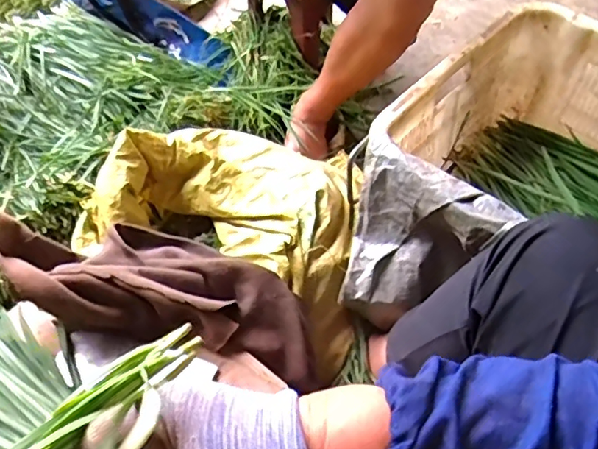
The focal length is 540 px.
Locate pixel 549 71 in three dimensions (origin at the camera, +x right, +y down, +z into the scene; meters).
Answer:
(0.448, -0.274, 0.942)

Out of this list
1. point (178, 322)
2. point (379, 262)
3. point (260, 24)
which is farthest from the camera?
point (260, 24)

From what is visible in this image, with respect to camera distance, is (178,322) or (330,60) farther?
(330,60)

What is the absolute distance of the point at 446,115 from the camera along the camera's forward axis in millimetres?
876

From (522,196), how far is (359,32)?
38.5 centimetres

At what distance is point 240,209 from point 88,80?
1.891ft

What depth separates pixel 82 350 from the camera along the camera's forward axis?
65.5 cm

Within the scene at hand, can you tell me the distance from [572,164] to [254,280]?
64.5cm

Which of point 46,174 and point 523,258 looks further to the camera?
point 46,174

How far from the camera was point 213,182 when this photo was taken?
81.2cm

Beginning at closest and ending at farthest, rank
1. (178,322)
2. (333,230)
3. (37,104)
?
1. (178,322)
2. (333,230)
3. (37,104)

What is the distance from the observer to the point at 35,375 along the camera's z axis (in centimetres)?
60.8

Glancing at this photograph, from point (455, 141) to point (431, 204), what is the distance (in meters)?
0.359

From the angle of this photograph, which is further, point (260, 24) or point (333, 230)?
point (260, 24)

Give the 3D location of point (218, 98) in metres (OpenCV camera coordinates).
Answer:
(-0.171, -0.268, 1.164)

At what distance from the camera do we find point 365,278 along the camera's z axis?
2.376 feet

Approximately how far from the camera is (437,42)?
1484 millimetres

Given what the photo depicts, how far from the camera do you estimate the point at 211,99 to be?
1.158 m

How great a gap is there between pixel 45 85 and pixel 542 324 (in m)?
1.087

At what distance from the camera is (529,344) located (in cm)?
46.5

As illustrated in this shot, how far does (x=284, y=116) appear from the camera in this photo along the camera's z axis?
114.3 centimetres

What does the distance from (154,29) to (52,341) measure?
863 millimetres

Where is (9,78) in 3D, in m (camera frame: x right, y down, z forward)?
(-0.598, -0.302, 1.165)
